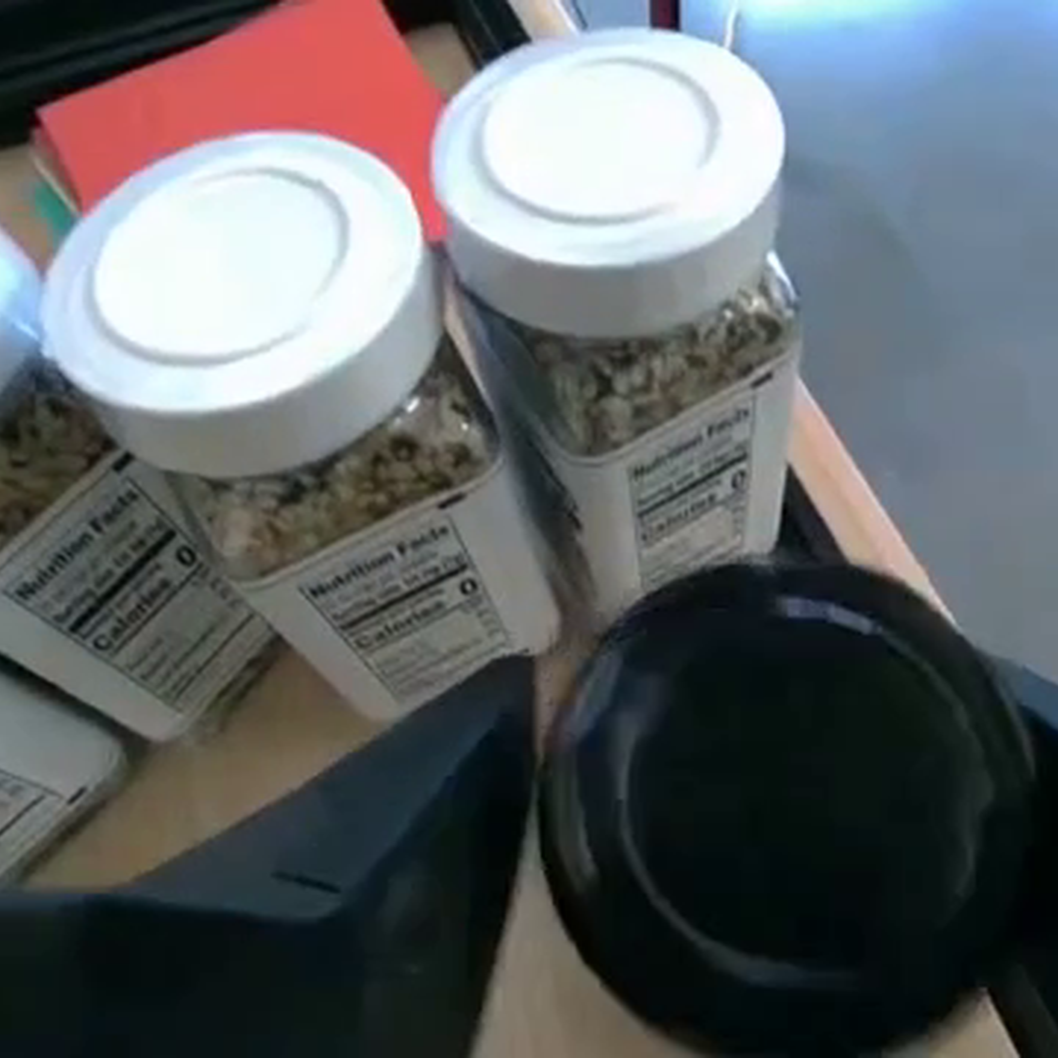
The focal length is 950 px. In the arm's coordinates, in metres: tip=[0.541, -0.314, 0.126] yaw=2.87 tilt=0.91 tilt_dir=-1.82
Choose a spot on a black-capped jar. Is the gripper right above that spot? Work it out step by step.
Black-capped jar: at (780, 794)
Going straight down, the gripper lands at: (755, 693)
Error right in the image ≈ 0.000 m
Error up in the image ≈ -0.019 m
Image right, in the arm's axes = (cos(yaw), sin(yaw)) = (cos(2.87), sin(2.87)) = (-0.963, 0.268)
Image up, in the arm's axes = (-sin(yaw), cos(yaw)) = (-0.268, -0.963)
Move = error right × image right + error up × image up = 0.000 × (-0.963, 0.268) + (-0.019) × (-0.268, -0.963) = (0.005, 0.018) m
Target = tip + move = (0.541, -0.314) + (0.005, 0.018) = (0.546, -0.296) m
Length of the move = √(0.005² + 0.018²) = 0.019 m
Lined up (within 0.02 m)? 0.019 < 0.02, so yes
